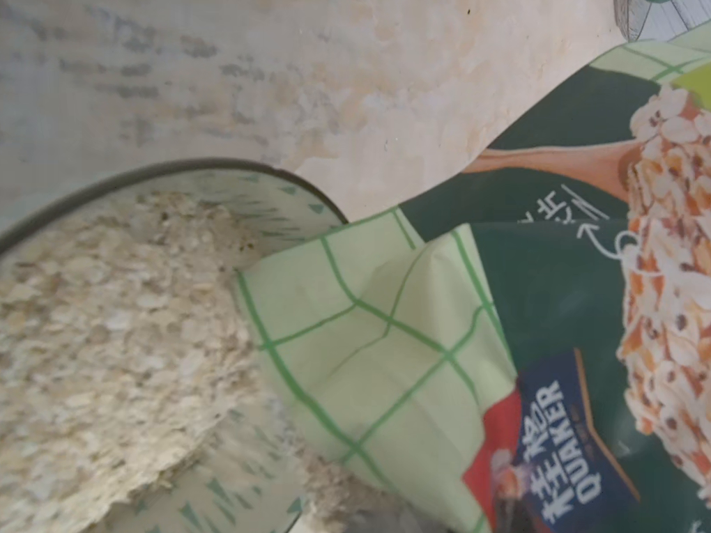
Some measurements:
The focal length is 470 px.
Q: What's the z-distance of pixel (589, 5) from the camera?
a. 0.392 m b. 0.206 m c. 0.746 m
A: a
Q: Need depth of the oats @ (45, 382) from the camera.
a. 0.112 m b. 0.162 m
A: a
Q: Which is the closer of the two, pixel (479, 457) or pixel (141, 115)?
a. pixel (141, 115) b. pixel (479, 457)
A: b
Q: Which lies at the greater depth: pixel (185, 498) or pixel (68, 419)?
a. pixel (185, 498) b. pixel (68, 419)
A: a
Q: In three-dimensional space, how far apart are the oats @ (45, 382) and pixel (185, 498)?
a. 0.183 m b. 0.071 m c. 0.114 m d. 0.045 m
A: b
